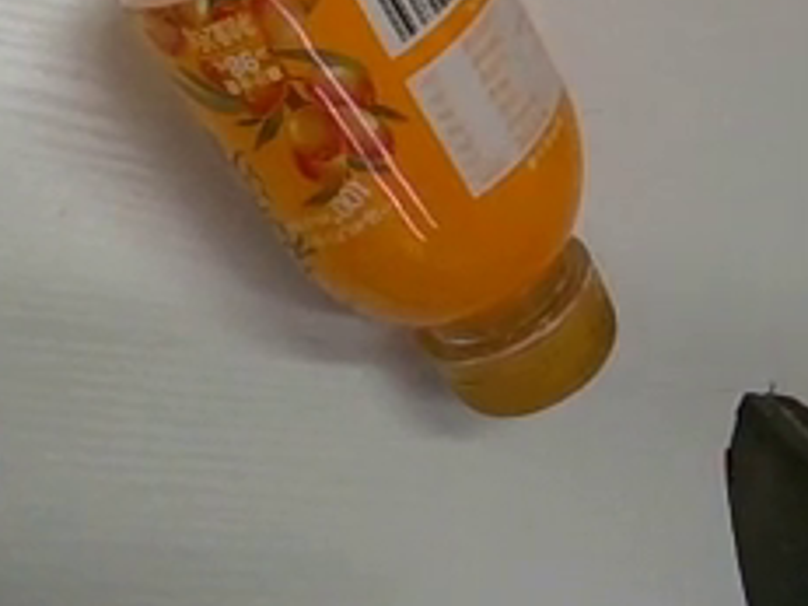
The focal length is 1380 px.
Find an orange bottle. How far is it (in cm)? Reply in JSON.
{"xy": [334, 15], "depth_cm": 22.1}
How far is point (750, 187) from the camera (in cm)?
33.6
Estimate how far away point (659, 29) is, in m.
0.324
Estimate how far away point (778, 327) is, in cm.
34.3
